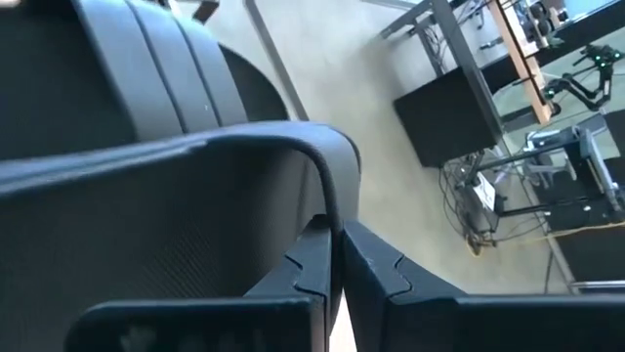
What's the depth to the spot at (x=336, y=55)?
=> approximately 2.21 m
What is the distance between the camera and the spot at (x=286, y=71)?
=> approximately 1.81 m
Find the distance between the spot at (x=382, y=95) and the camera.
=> approximately 2.48 m
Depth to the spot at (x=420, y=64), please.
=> approximately 3.16 m
